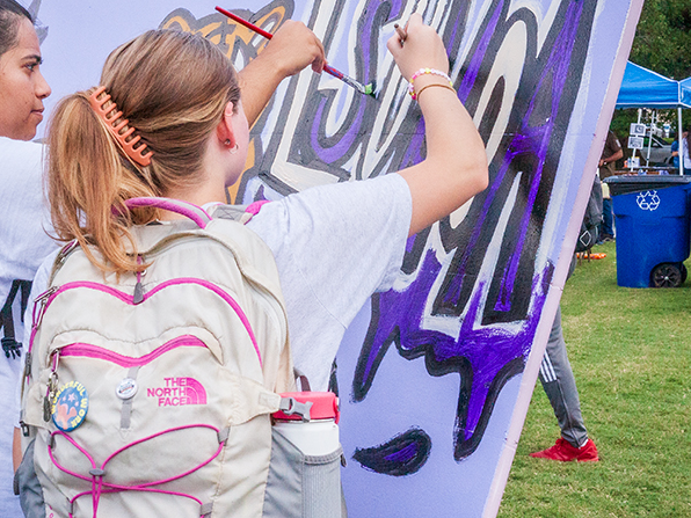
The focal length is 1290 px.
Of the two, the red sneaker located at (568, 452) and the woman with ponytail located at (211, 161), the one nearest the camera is the woman with ponytail.
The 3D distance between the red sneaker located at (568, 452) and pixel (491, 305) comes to 6.2 feet.
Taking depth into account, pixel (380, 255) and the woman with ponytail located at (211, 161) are 1.0 feet apart.
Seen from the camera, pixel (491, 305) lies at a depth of 8.3 feet.
